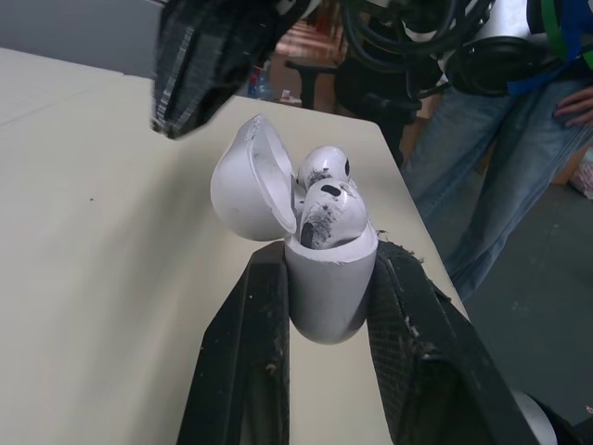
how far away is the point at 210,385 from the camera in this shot It's roughly 5.8 centimetres from the lens.
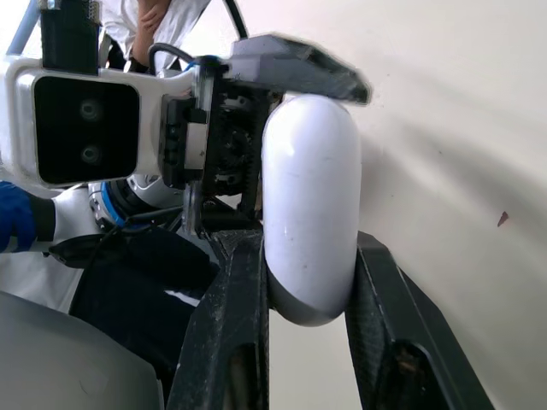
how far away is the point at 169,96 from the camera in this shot It's roughly 14.9 centimetres from the lens.
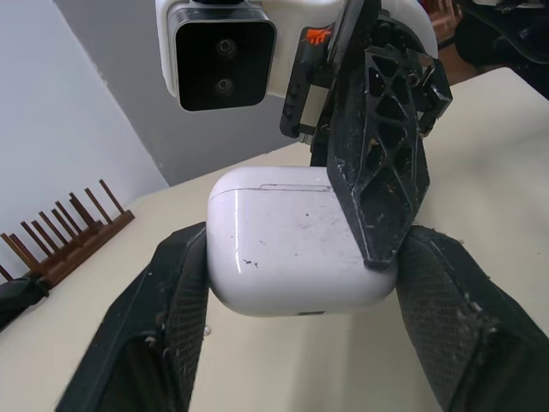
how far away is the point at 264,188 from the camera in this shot It's roughly 9.3 centimetres from the lens.
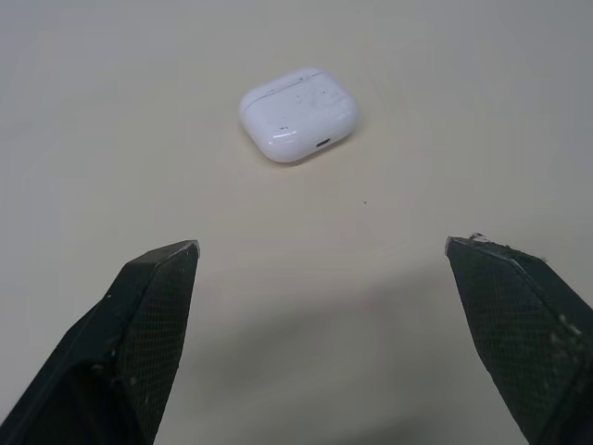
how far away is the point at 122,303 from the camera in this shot It's roughly 6.4 centimetres from the lens.
